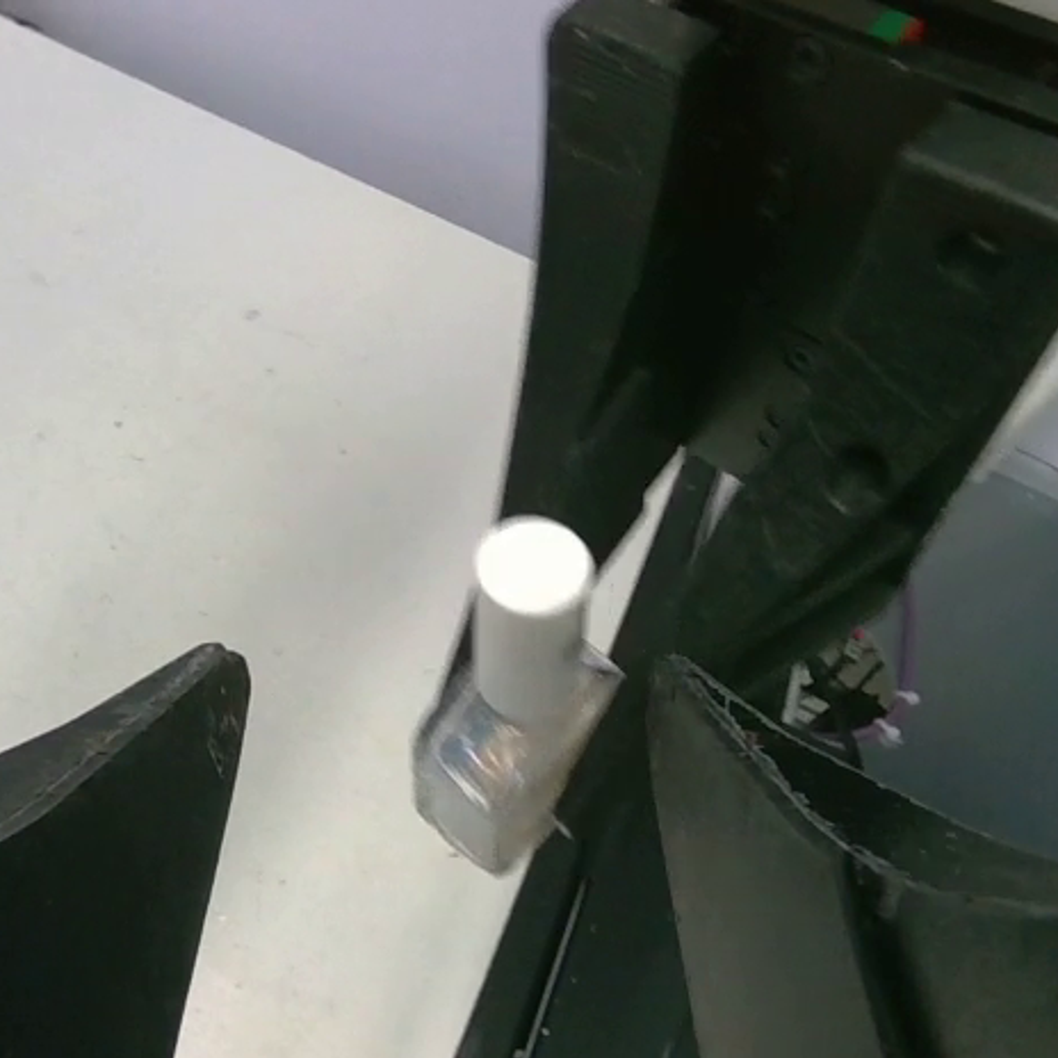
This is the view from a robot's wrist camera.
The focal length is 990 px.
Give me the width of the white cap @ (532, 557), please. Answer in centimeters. About 1.5 cm.
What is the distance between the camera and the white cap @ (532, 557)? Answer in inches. About 5.3 in.
